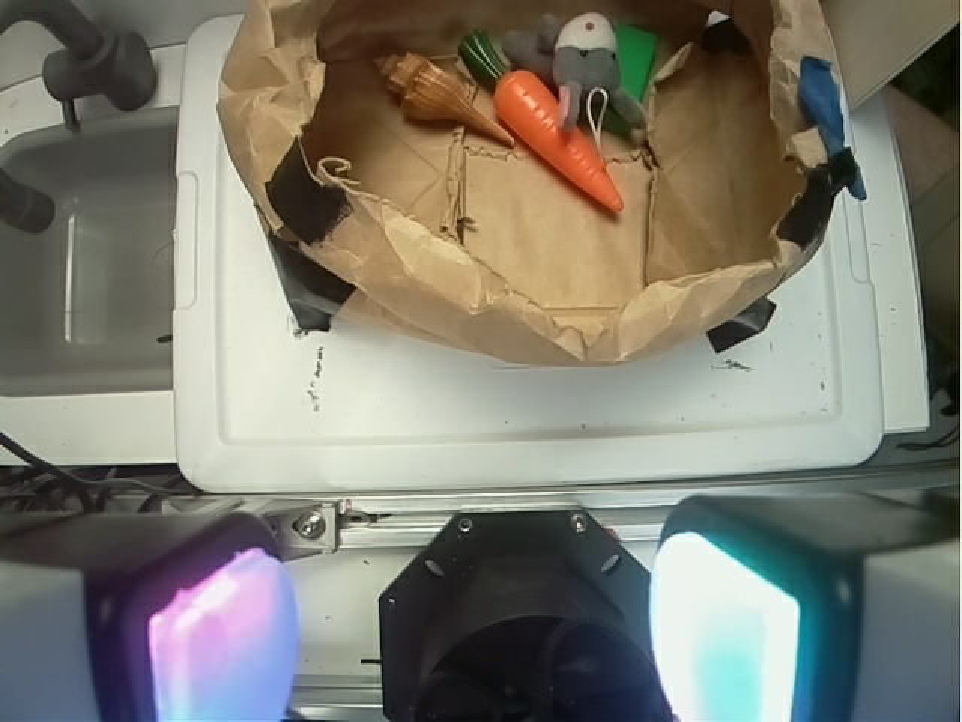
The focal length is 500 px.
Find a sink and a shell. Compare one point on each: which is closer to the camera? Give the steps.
Sink: pixel (83, 286), depth ≈ 37.0 cm
Shell: pixel (436, 91), depth ≈ 26.1 cm
Comparison: 26.1 < 37.0
Closer: shell
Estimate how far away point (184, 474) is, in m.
0.296
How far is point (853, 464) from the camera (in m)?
0.277
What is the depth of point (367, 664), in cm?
29.8
